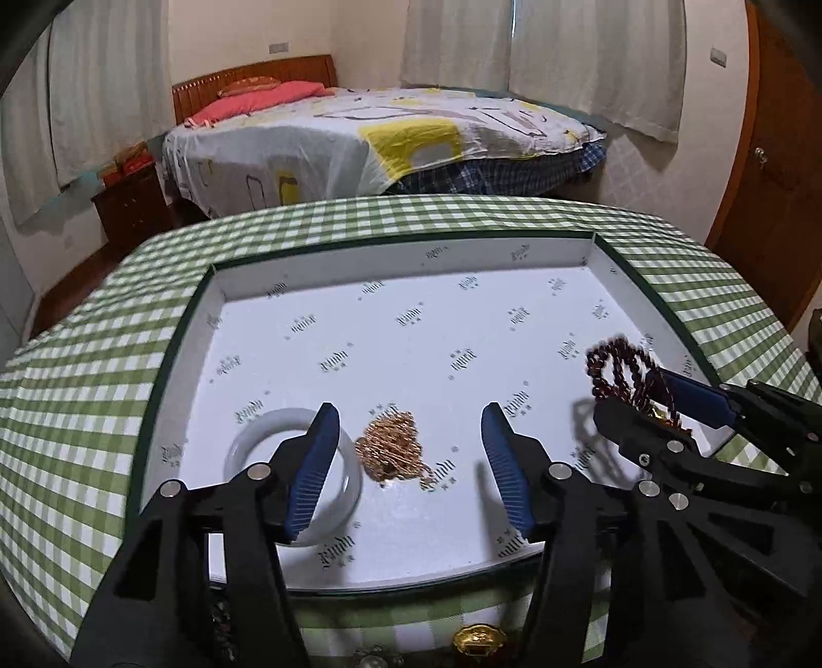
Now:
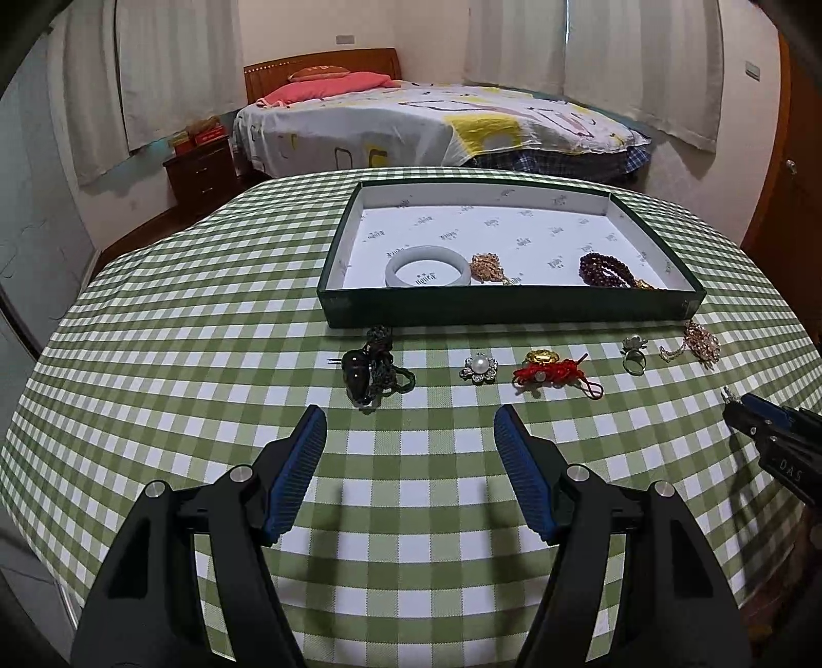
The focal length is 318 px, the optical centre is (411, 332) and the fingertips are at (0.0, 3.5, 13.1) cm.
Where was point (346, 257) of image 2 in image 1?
[176, 430]
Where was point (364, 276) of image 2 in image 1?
[203, 466]
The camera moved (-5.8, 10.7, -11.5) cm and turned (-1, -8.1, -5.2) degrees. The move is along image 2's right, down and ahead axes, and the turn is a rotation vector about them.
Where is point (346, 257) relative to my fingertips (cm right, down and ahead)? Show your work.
In image 1: (176, 430)
Lens distortion: too large to triangulate
Depth by eye ≈ 27.0 cm
Right of the camera ≈ -5.8 cm
Down from the camera ≈ -6.5 cm
From the fingertips = (right, down, depth) − fingertips = (-5.8, -6.5, 27.0) − (0.0, 3.5, 13.1) = (-5.8, -10.0, 13.9) cm
Is that point where the fingertips would close? no
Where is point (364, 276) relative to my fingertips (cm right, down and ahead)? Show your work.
In image 1: (203, 466)
Lens distortion: too large to triangulate
Depth by eye ≈ 26.3 cm
Right of the camera = (x − centre x) × depth ÷ focal length = (364 − 411) × 26.3 ÷ 318 = -3.9 cm
Down from the camera = (y − centre y) × depth ÷ focal length = (276 − 332) × 26.3 ÷ 318 = -4.6 cm
From the fingertips = (right, down, depth) − fingertips = (-3.9, -4.6, 26.3) − (0.0, 3.5, 13.1) = (-3.9, -8.1, 13.2) cm
Is that point where the fingertips would close? no
